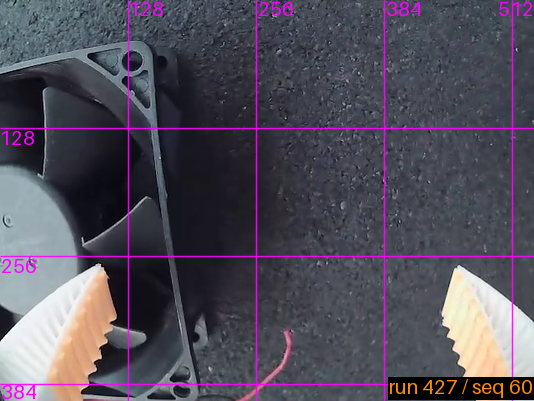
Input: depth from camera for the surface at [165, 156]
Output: 10 centimeters
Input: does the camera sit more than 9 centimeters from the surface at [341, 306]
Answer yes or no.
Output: Yes
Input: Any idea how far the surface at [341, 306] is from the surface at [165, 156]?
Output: 8 centimeters
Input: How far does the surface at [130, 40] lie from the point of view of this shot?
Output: 12 centimeters
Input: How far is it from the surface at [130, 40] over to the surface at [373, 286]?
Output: 11 centimeters
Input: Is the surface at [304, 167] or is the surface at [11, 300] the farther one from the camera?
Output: The surface at [304, 167]
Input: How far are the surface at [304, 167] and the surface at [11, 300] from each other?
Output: 9 centimeters
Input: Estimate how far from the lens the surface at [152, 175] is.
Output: 13 centimeters
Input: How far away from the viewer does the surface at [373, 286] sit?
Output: 14 centimeters
